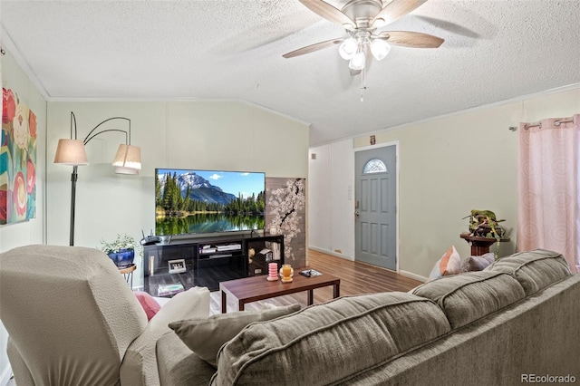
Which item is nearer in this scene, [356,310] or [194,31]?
[356,310]

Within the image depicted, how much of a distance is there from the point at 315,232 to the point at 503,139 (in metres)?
3.69

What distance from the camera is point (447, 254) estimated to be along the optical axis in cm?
243

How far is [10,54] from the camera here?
2.15 m

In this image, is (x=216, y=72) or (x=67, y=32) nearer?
(x=67, y=32)

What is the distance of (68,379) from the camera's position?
3.58 ft

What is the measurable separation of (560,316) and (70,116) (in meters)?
4.46

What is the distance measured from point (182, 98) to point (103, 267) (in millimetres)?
3231

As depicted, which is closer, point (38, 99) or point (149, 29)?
point (149, 29)

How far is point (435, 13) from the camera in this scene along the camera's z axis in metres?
1.96

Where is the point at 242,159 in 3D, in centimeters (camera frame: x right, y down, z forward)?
(-69, -48, 420)

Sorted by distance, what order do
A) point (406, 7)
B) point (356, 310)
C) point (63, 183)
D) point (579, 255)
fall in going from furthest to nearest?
point (63, 183) → point (579, 255) → point (406, 7) → point (356, 310)

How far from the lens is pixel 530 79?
106 inches

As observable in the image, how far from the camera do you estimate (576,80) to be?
8.57 ft

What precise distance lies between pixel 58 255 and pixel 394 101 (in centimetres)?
354

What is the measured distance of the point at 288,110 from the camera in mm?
4301

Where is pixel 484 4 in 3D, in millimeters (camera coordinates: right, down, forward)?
(1222, -1188, 1831)

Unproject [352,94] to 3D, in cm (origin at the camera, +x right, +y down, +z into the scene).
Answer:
(76, -118, 351)

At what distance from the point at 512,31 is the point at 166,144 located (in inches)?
143

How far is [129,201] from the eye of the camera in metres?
3.56

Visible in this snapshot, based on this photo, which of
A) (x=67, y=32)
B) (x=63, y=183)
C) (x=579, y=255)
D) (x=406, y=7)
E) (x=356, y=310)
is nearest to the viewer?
(x=356, y=310)

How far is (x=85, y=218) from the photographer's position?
11.1ft

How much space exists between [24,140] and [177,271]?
6.38 ft
